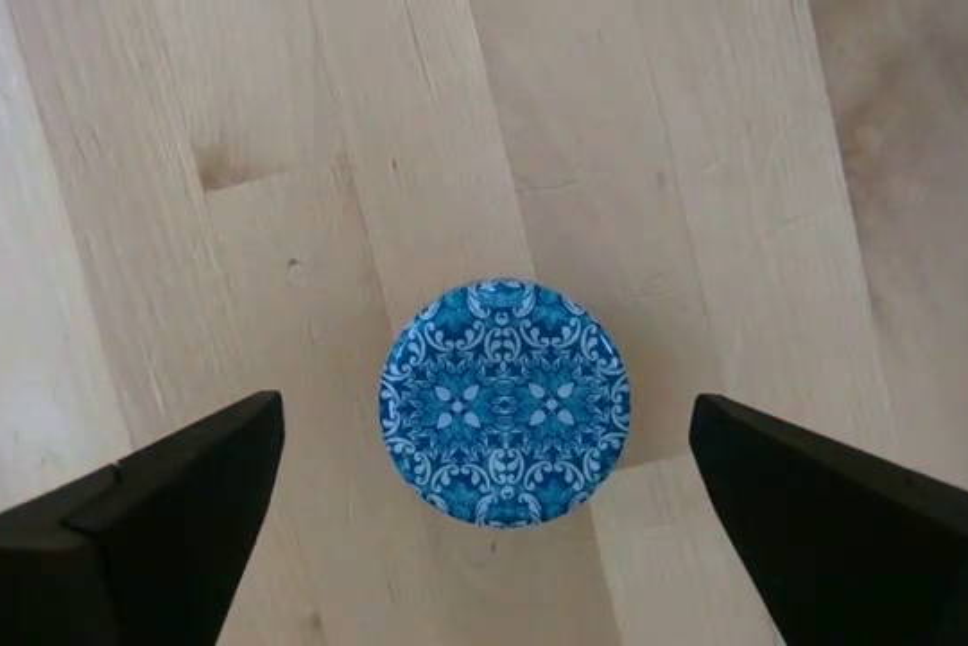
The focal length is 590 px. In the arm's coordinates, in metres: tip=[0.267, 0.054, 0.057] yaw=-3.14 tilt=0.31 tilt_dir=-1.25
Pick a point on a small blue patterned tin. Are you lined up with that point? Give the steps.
Small blue patterned tin: pixel (504, 402)
Where the gripper would land: (498, 392)
Gap right in the picture ≈ 0.002 m
Gap up in the picture ≈ -0.002 m
Picture right, in the arm's axes = (cos(yaw), sin(yaw)) = (cos(-3.14), sin(-3.14)) = (-1.000, -0.002)
Picture up, in the arm's axes = (-sin(yaw), cos(yaw)) = (0.002, -1.000)
Move = gap right × picture right + gap up × picture up = 0.002 × (-1.000, -0.002) + (-0.002) × (0.002, -1.000) = (-0.002, 0.002) m
Target = tip + move = (0.267, 0.054) + (-0.002, 0.002) = (0.265, 0.056) m
Length of the move = √((-0.002)² + 0.002²) = 0.003 m
Lined up (within 0.02 m)? 0.003 < 0.02, so yes
